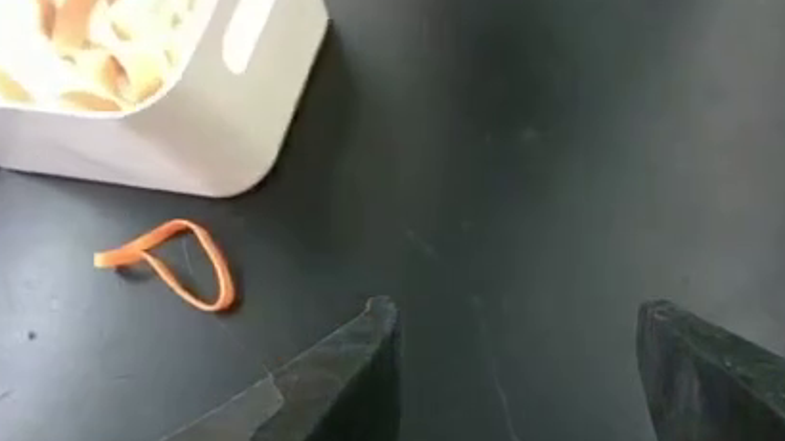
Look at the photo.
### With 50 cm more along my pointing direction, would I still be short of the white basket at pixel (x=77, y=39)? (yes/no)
No

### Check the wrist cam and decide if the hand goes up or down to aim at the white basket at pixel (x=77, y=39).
Up

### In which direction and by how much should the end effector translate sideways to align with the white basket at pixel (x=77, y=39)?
22.4 cm to the left

